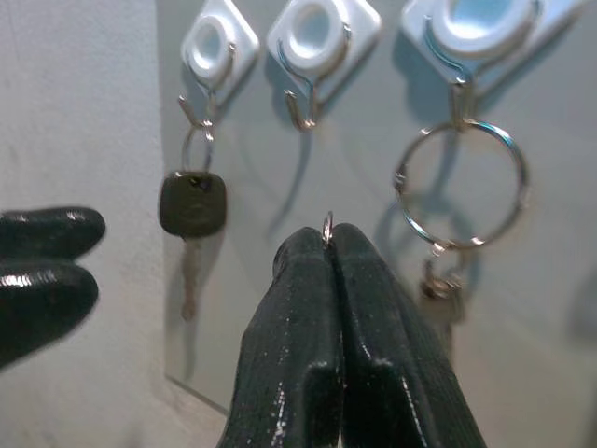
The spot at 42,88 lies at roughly 31 centimetres from the camera.
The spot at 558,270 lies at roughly 11 centimetres from the camera.
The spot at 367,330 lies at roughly 6 centimetres from the camera.
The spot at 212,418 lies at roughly 23 centimetres from the camera.
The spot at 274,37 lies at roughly 16 centimetres from the camera.
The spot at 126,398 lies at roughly 29 centimetres from the camera.
